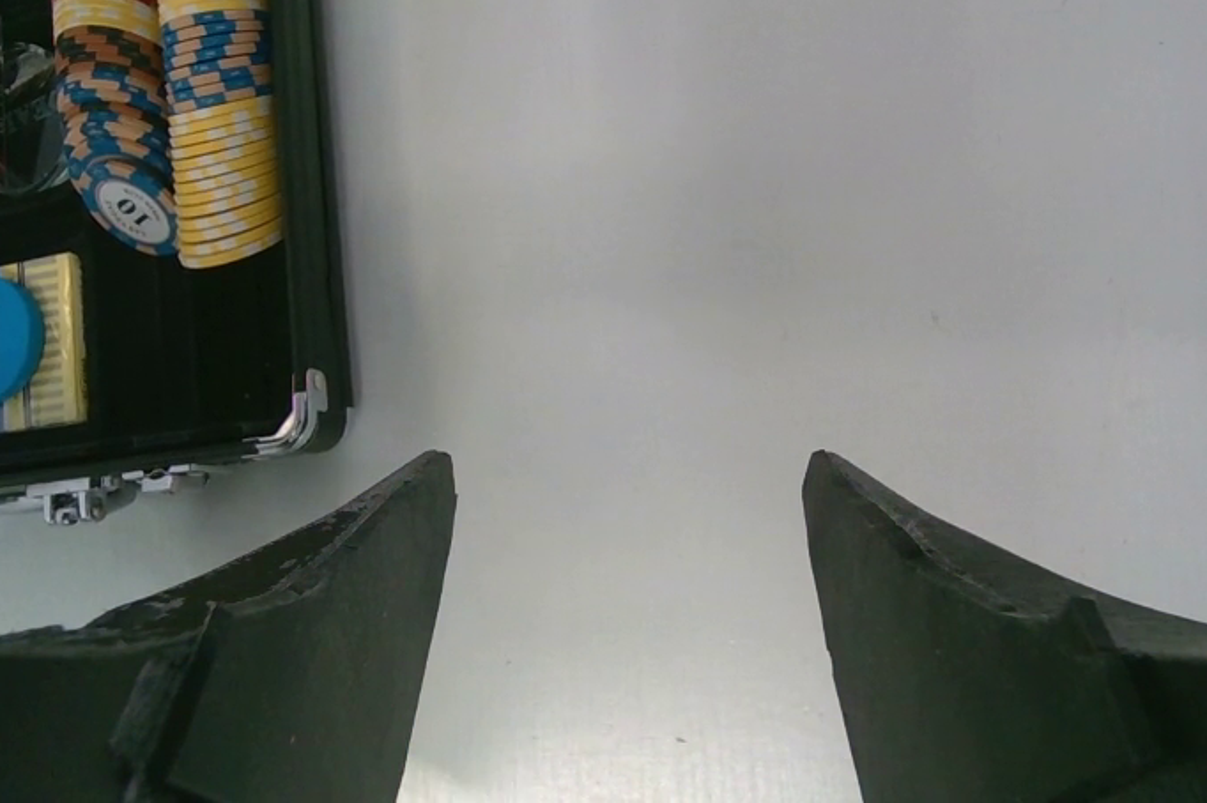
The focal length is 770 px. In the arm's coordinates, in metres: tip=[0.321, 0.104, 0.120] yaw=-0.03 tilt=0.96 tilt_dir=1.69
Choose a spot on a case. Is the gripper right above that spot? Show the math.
Case: at (216, 359)
Where the gripper would land: (702, 444)
Gap right in the picture ≈ -0.174 m
Gap up in the picture ≈ 0.029 m
Picture right, in the arm's axes = (cos(yaw), sin(yaw)) = (cos(-0.03), sin(-0.03)) = (1.000, -0.030)
Picture up, in the arm's axes = (-sin(yaw), cos(yaw)) = (0.030, 1.000)
Move = gap right × picture right + gap up × picture up = -0.174 × (1.000, -0.030) + 0.029 × (0.030, 1.000) = (-0.173, 0.034) m
New position = tip + move = (0.321, 0.104) + (-0.173, 0.034) = (0.148, 0.138) m
Length of the move = √((-0.173)² + 0.034²) = 0.176 m
Lined up (within 0.02 m)? 0.176 ≥ 0.02, so no
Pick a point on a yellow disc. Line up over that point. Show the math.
Yellow disc: at (253, 108)
Where the gripper would land: (702, 444)
Gap right in the picture ≈ -0.154 m
Gap up in the picture ≈ 0.116 m
Picture right, in the arm's axes = (cos(yaw), sin(yaw)) = (cos(-0.03), sin(-0.03)) = (1.000, -0.030)
Picture up, in the arm's axes = (-sin(yaw), cos(yaw)) = (0.030, 1.000)
Move = gap right × picture right + gap up × picture up = -0.154 × (1.000, -0.030) + 0.116 × (0.030, 1.000) = (-0.151, 0.121) m
New position = tip + move = (0.321, 0.104) + (-0.151, 0.121) = (0.170, 0.225) m
Length of the move = √((-0.151)² + 0.121²) = 0.193 m
Lined up already (within 0.02 m)? 0.193 ≥ 0.02, so no
